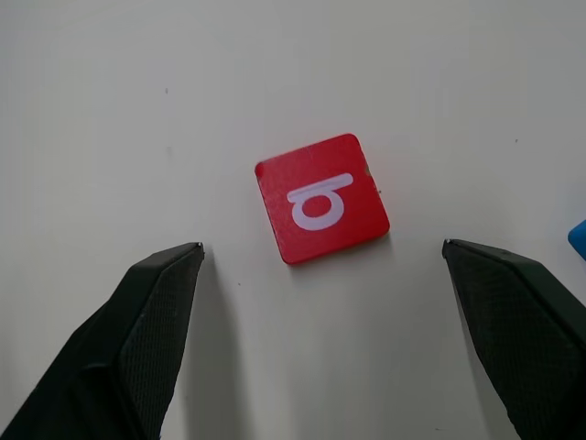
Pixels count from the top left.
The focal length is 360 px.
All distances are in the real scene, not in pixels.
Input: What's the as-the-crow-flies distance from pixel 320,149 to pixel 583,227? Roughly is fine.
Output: Around 8 centimeters
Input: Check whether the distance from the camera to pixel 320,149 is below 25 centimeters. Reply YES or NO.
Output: YES
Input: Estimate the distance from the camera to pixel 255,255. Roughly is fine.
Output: Around 12 centimeters
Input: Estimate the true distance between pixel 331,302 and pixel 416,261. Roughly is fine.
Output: Around 3 centimeters
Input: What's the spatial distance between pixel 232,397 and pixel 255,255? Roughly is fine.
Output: Around 5 centimeters
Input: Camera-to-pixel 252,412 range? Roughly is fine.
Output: Around 11 centimeters
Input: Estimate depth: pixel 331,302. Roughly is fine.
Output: Around 12 centimeters
